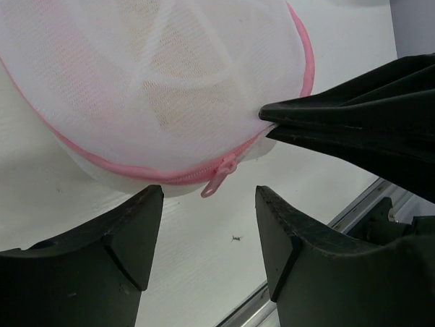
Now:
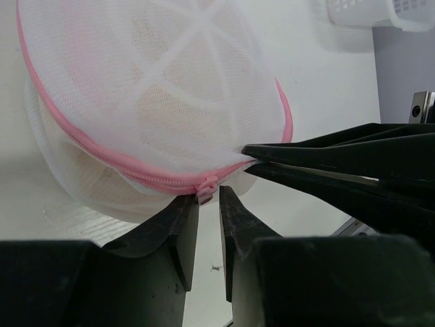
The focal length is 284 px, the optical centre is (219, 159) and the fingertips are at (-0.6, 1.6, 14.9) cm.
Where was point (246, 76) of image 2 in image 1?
[247, 25]
